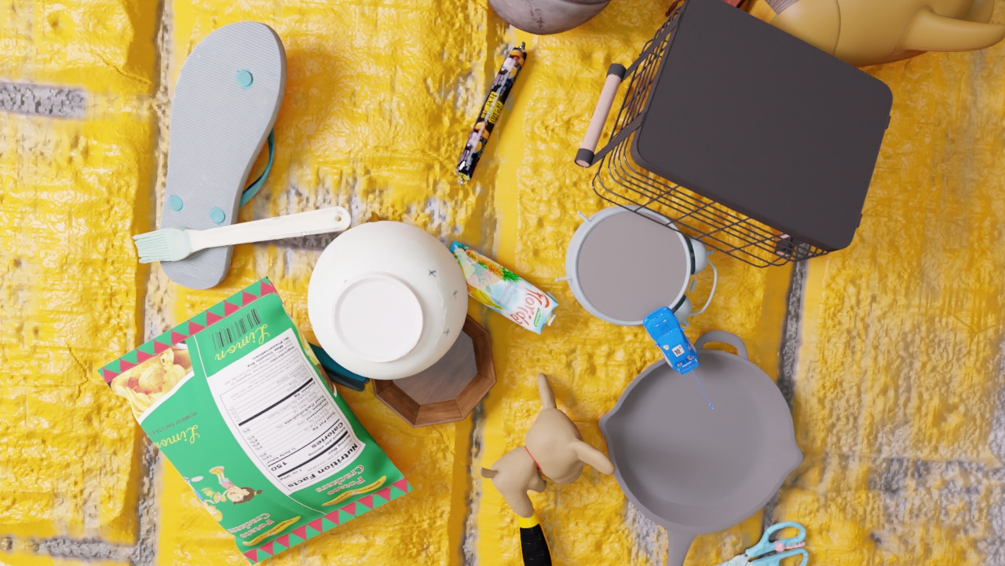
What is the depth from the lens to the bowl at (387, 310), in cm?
66.8
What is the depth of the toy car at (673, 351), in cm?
69.9
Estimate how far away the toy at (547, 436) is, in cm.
71.8
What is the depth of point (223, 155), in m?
0.68
